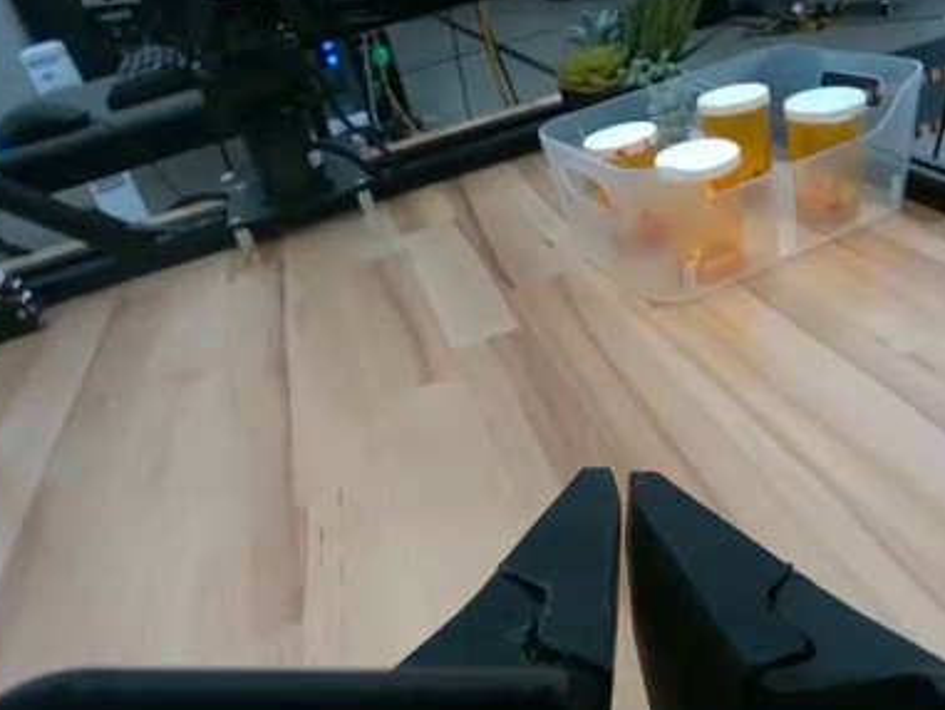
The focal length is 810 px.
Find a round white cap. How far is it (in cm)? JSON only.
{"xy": [824, 105], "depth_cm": 45.8}
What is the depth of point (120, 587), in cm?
34.1
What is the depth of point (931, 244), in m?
0.442
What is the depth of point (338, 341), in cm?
49.3
